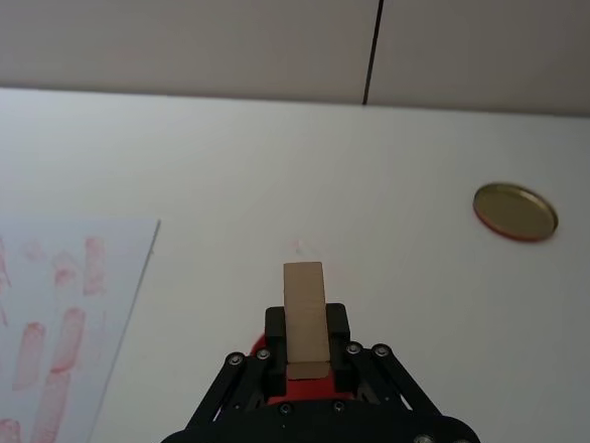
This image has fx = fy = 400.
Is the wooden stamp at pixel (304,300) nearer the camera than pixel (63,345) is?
yep
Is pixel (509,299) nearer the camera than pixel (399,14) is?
yep
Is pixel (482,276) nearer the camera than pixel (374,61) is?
yep
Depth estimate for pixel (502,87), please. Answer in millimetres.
about 410 millimetres
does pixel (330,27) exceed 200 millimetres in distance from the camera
yep
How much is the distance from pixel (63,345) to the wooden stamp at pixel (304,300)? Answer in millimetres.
about 167 millimetres
